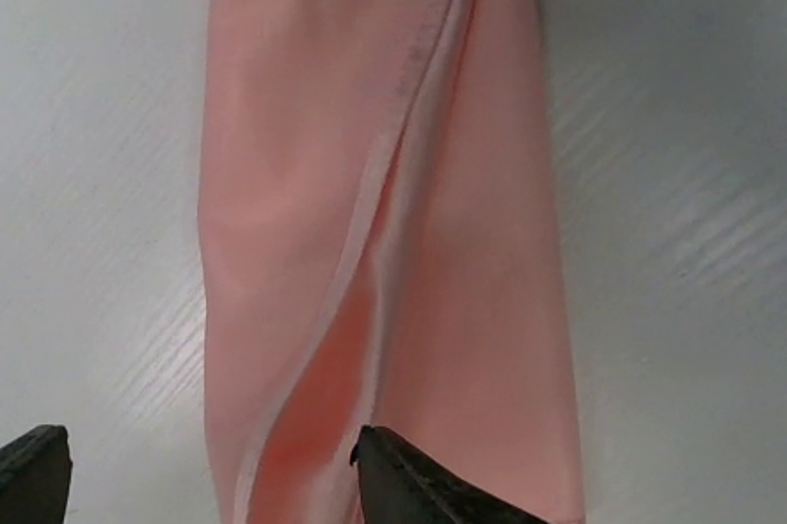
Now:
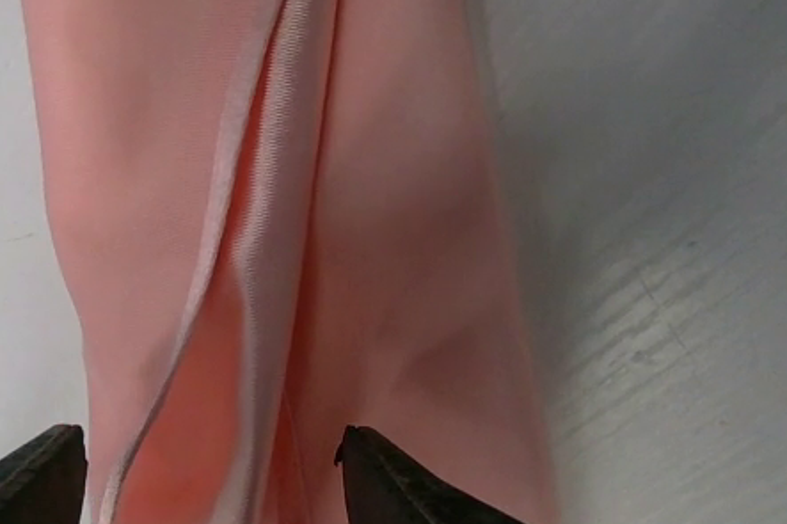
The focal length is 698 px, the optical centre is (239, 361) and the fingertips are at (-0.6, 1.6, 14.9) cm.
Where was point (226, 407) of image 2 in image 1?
[346, 375]
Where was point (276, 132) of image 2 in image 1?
[408, 174]
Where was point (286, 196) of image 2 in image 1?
[405, 218]
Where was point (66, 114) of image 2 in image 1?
[225, 143]
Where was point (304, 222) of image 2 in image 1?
[418, 240]
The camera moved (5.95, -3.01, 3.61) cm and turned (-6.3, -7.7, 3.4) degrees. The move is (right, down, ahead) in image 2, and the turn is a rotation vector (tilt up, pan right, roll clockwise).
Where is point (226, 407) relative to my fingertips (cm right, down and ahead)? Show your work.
Match in image 1: (346, 375)
Lens distortion: small
Corrected for the turn = (346, 375) rotated by (6.3, 7.7, -3.4) degrees = (444, 288)
Parallax in x = 444 - 226 = 218 px
Pixels from centre = 444 - 239 = 205 px
Depth = (focal length * move right - pixels from centre * move ahead) / parallax = (698 * 5.95 - 205 * 3.61) / 218 = (4153.1 - 740.05) / 218 = 3413.05 / 218 = 15.7 cm
Right of the camera = (x - centre x) * depth / focal length = (226 - 239) * 15.7 / 698 = -0.3 cm
Down from the camera = (y - centre y) * depth / focal length = (407 - 361) * 15.7 / 698 = 1.0 cm
From the fingertips = (right, down, depth) - fingertips = (-0.3, 1.0, 15.7) - (-0.6, 1.6, 14.9) = (0.3, -0.6, 0.8) cm
Is that point where the fingertips would close? maybe
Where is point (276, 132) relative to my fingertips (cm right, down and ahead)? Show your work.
Match in image 1: (408, 174)
Lens distortion: small
Corrected for the turn = (408, 174) rotated by (6.3, 7.7, -3.4) degrees = (505, 65)
Parallax in x = 505 - 276 = 229 px
Pixels from centre = 505 - 239 = 266 px
Depth = (focal length * move right - pixels from centre * move ahead) / parallax = (698 * 5.95 - 266 * 3.61) / 229 = (4153.1 - 960.26) / 229 = 3192.84 / 229 = 13.9 cm
Right of the camera = (x - centre x) * depth / focal length = (276 - 239) * 13.9 / 698 = 0.7 cm
Down from the camera = (y - centre y) * depth / focal length = (132 - 361) * 13.9 / 698 = -4.6 cm
From the fingertips = (right, down, depth) - fingertips = (0.7, -4.6, 13.9) - (-0.6, 1.6, 14.9) = (1.3, -6.2, -1.0) cm
Is that point where the fingertips would close? no
